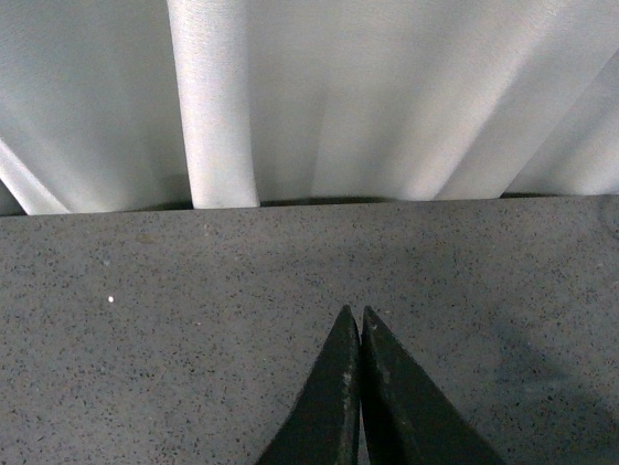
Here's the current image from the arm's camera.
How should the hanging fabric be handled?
Pinch a fold gently and avoid pulling hard on it.
What's the depth of pixel (569,317) in this frame? No need to be exact. Tell me briefly.
Around 0.36 m.
does the white curtain seen at (310,69) sit further than 0.6 m away from the lens
Yes or no?
No.
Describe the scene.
Pale fabric hangs in soft folds behind a dark grey, speckled surface. The dark tips of a gripper reach in from the bottom of the view. The surface has nothing on it apart from small specks and a shadow on the right.
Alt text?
Dark gripper over a speckled grey surface
